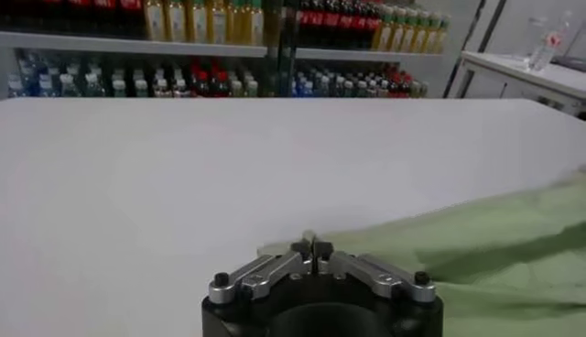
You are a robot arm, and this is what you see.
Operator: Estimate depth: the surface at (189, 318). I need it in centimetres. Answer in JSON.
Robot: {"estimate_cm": 21.5}
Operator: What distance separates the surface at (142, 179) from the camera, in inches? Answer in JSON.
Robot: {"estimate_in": 12.9}
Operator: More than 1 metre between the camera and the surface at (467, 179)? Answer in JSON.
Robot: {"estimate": false}
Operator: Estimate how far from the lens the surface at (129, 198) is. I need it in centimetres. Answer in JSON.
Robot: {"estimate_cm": 30.3}
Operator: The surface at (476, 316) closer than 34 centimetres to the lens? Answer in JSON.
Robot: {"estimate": true}
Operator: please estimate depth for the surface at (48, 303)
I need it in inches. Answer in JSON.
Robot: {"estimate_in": 8.2}
